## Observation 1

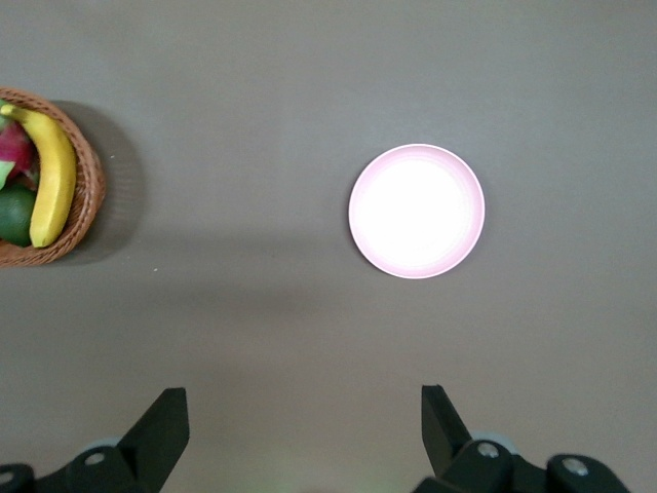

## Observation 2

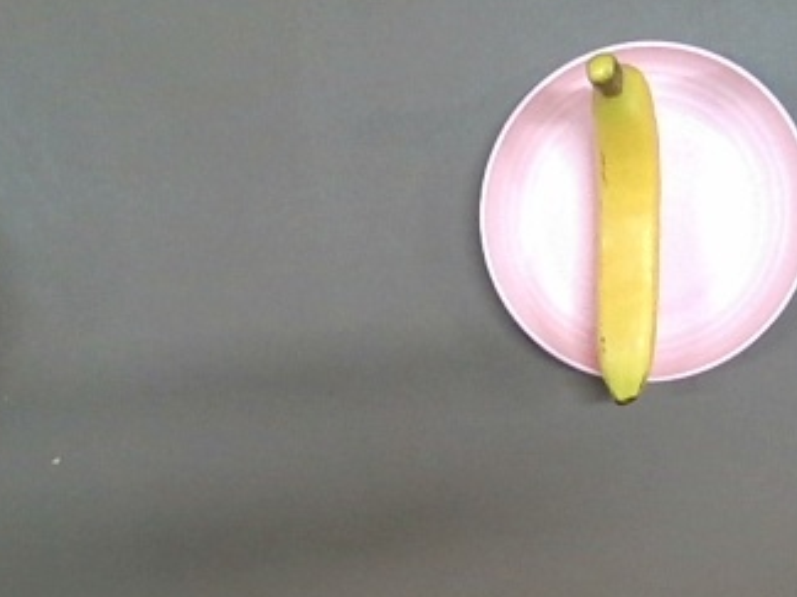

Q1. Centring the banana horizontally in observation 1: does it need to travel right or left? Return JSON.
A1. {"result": "right"}

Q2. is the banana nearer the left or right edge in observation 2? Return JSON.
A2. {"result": "right"}

